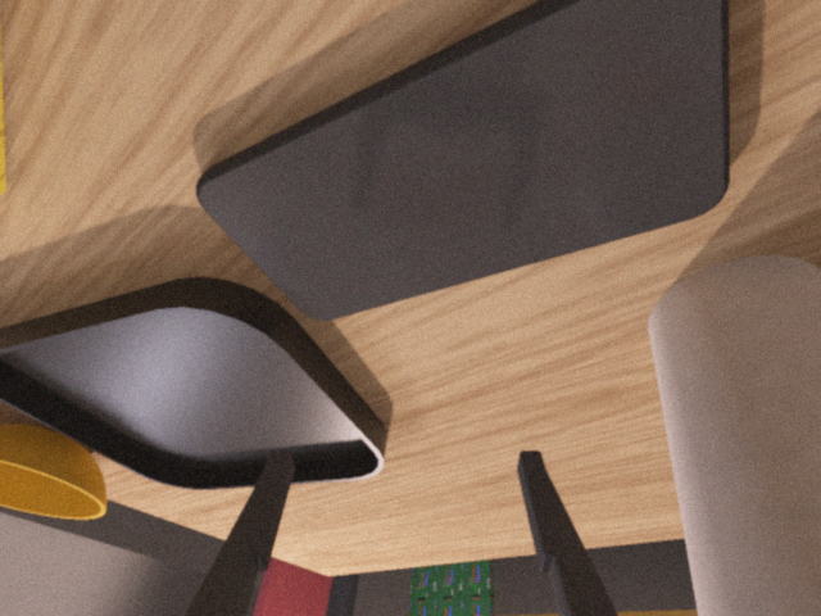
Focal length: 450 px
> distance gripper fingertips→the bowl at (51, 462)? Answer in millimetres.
about 274 millimetres
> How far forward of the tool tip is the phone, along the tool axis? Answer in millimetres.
about 39 millimetres
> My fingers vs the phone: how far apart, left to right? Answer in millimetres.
right 23 millimetres
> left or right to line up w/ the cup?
right
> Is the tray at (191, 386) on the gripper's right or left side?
left
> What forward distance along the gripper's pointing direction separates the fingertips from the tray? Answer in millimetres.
about 94 millimetres
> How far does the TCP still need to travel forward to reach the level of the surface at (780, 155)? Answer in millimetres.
about 40 millimetres
